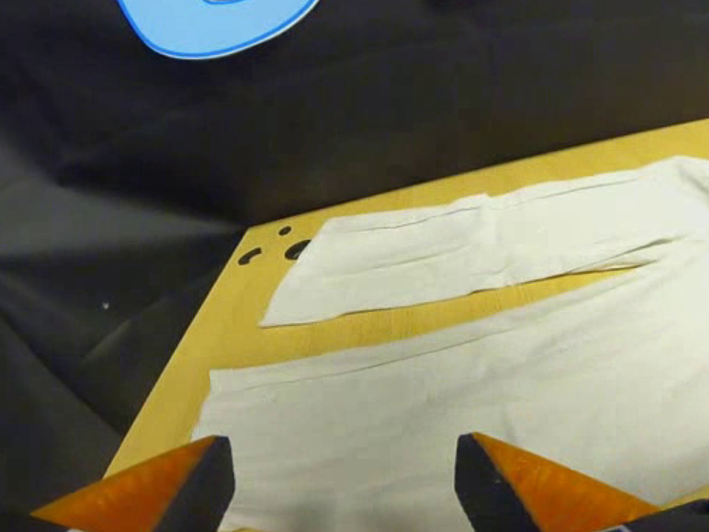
Q1. the surface at x=19, y=426 further from lens than the surface at x=265, y=445
A1. Yes.

Q2. I need to know which is nearer the camera, the surface at x=454, y=61 or the surface at x=581, y=373.
A2. The surface at x=581, y=373, it seems.

Q3. How distant is the surface at x=265, y=445 from the surface at x=454, y=61 in cm?
A3. Straight line: 56.3 cm.

Q4. How distant is the surface at x=554, y=309 from the surface at x=629, y=357 in cm?
A4. Somewhere around 10.0 cm.

Q5. Is the separation between the surface at x=554, y=309 and the camera under 60 cm?
A5. Yes.

Q6. How far is the surface at x=581, y=373 away from the surface at x=451, y=400 in cm?
A6. Roughly 11.3 cm.

Q7. What distance is the surface at x=629, y=357 from the camera at in cm?
A7. About 32.2 cm.

